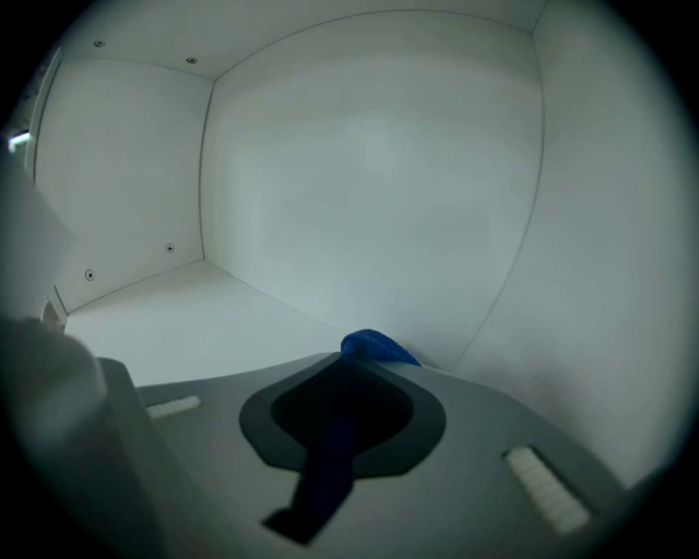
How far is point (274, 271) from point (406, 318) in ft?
0.457

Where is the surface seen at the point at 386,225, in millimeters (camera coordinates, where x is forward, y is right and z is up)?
(109, 26, 35)

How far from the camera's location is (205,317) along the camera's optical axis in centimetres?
14.0

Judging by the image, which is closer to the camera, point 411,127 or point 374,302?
point 411,127

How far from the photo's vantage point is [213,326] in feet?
0.439

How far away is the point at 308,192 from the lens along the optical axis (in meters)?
0.125

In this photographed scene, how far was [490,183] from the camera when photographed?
0.073 meters

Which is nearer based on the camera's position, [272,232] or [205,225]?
[272,232]

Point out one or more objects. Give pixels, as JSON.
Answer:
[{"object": "cloth", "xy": [376, 345]}]

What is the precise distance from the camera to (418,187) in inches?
3.65

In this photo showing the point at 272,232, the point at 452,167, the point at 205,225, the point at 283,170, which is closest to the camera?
the point at 452,167

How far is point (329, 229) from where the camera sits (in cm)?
12.8

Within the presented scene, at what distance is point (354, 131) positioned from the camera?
0.095 meters

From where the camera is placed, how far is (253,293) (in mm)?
188

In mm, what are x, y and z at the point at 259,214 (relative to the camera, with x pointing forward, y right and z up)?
(154, -93, 64)

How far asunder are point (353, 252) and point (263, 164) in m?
0.126

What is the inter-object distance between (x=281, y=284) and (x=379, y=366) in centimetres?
13.2

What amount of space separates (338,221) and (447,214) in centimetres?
7.7
